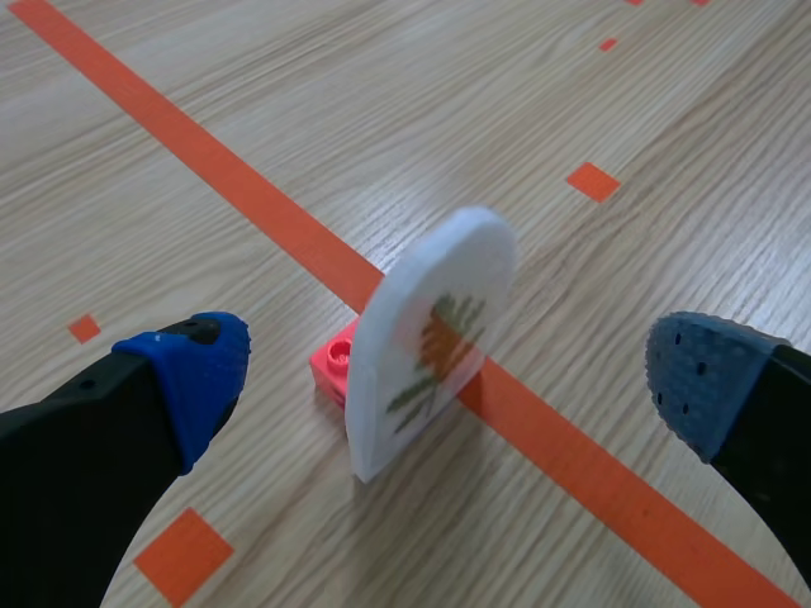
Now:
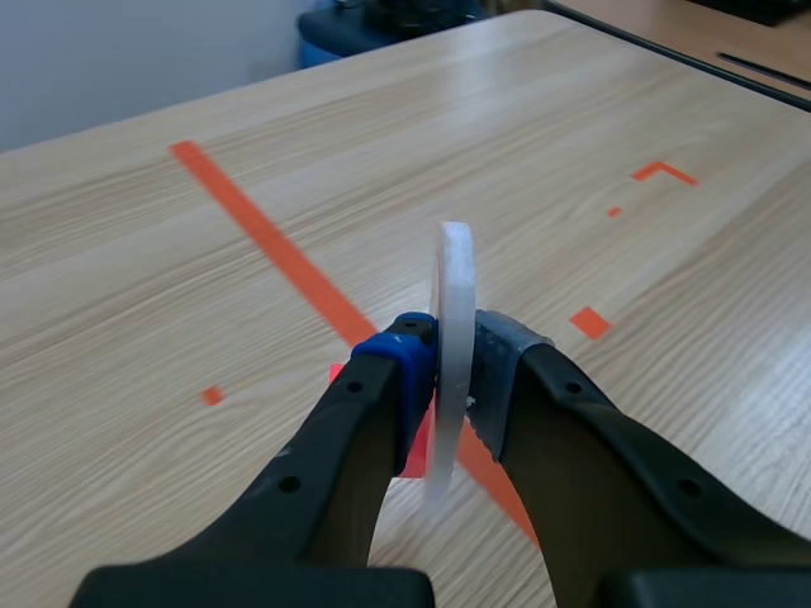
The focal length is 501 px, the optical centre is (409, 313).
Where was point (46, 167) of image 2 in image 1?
out of view
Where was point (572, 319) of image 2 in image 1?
[568, 180]
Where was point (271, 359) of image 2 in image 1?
[167, 269]
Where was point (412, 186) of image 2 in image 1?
[346, 33]
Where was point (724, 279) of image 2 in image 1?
[754, 114]
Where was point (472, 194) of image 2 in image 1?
[424, 36]
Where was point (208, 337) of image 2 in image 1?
[76, 250]
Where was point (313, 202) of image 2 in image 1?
[214, 62]
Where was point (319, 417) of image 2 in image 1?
on the gripper
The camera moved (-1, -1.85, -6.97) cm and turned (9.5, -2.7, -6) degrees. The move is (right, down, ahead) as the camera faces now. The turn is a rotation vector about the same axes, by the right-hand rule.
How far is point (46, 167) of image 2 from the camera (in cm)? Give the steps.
Same point in image 1: out of view, so can't triangulate
Estimated depth: about 36.7 cm
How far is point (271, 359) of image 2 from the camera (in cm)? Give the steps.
Same point in image 1: (167, 269)
Lens distortion: small
Corrected for the turn = (167, 269) rotated by (-9.5, 2.7, 6) degrees = (198, 329)
Disparity in x = 198 - 271 = -73 px
Pixels from centre = 198 - 409 = -211 px
Depth = (focal length * move right - pixels from centre * move ahead) / disparity = (501 * (-1) - (-211) * (-6.97)) / (-73) = (-501 - 1470.67) / (-73) = -1971.67 / (-73) = 27.0 cm
